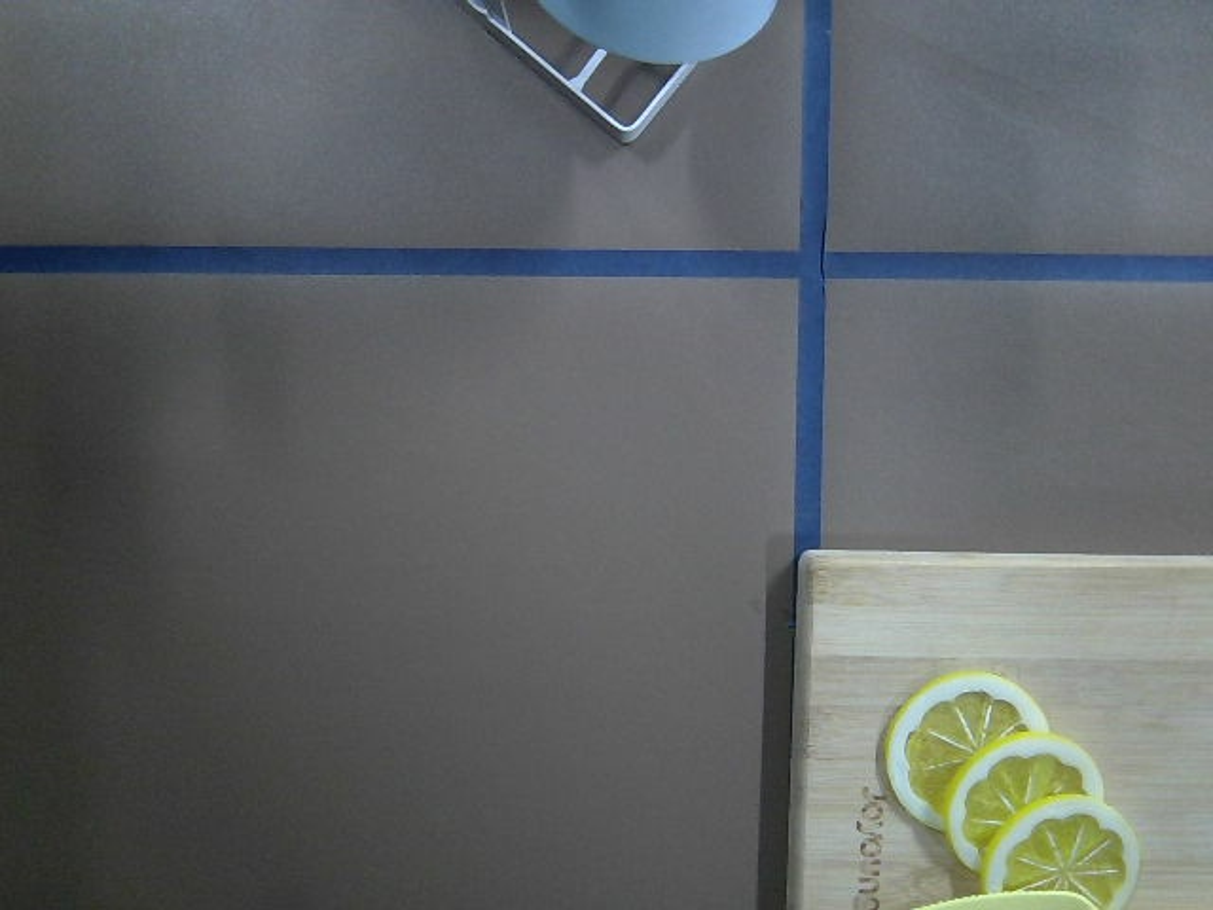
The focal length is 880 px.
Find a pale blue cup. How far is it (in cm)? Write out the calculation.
Pixel: (641, 29)
Endpoints: (571, 32), (757, 32)
Size in the image = 757 - 571 = 186 px
Real size: about 4.9 cm
Distance from the camera = focal length * real size / size in the image = 880 * 4.9 / 186 = 23.2 cm
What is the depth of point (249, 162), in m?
0.324
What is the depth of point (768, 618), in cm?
33.2
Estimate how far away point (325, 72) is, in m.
0.323
